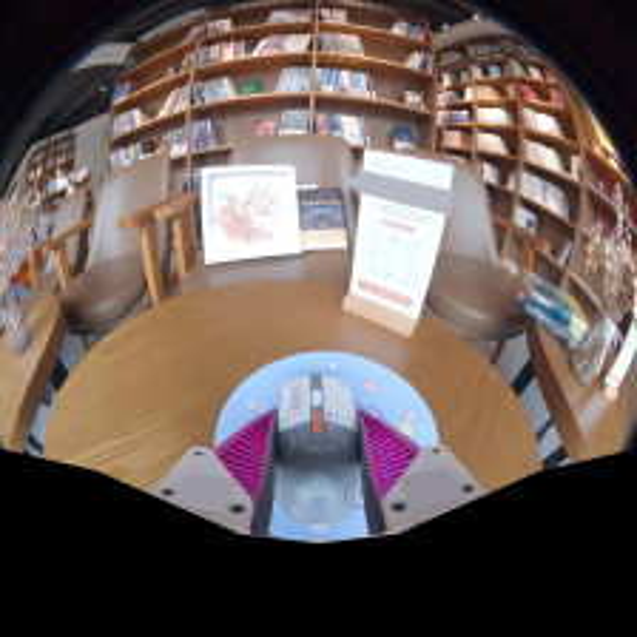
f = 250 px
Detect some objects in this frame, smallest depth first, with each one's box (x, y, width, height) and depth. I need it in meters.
round blue mouse pad: [213, 353, 225, 187]; 0.241 m
white menu sign: [350, 151, 102, 167]; 0.273 m
brown leather chair: [407, 151, 139, 210]; 0.628 m
white framed floral picture: [202, 165, 99, 99]; 0.648 m
dark book: [299, 188, 48, 62]; 0.743 m
brown leather chair: [171, 136, 184, 160]; 0.745 m
dark book: [392, 125, 23, 26]; 1.394 m

